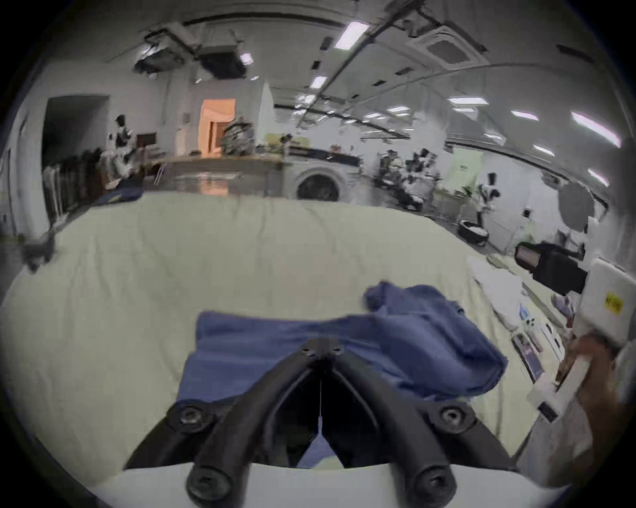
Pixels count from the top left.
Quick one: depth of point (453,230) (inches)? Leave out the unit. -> 142.2
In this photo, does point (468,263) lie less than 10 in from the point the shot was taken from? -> no
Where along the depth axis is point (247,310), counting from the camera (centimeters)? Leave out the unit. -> 29.2
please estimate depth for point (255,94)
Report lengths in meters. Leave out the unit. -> 4.288
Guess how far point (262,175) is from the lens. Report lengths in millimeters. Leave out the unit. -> 1314
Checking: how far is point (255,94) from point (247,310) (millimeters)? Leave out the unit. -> 6741
